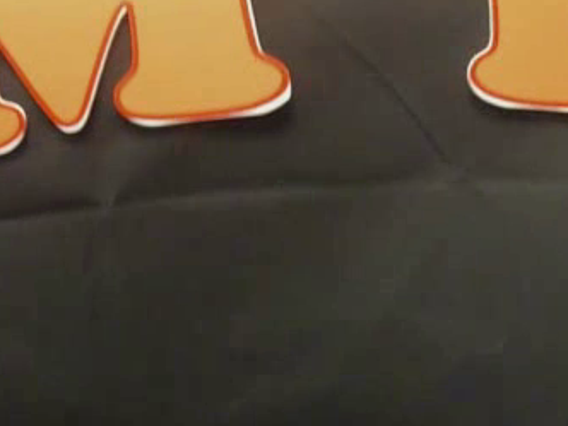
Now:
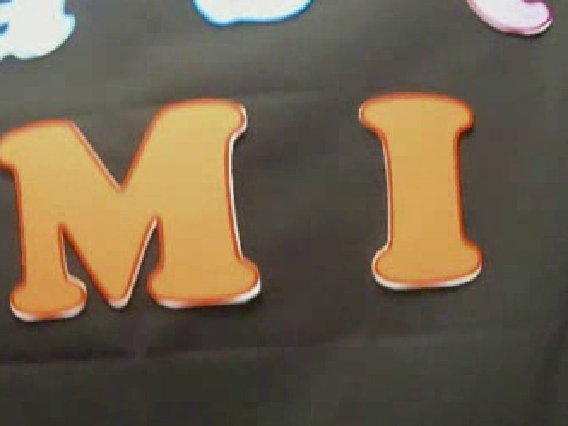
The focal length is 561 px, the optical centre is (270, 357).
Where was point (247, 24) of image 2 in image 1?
out of view
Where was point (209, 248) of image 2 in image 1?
[208, 41]
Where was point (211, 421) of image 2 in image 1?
[216, 304]
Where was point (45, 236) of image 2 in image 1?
out of view
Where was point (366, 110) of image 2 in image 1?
out of view
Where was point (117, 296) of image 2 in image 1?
[69, 119]
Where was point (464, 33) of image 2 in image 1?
out of view
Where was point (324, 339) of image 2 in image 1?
[391, 180]
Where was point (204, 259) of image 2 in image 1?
[201, 56]
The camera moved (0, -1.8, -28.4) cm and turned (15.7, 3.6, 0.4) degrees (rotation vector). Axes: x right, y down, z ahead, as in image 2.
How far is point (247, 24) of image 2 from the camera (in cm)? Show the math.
Match in image 1: out of view, so can't triangulate
Depth by eye ≈ 73.5 cm
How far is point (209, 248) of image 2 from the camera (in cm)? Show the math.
Match in image 1: (208, 41)
Lens distortion: too large to triangulate
Depth by eye ≈ 77.0 cm
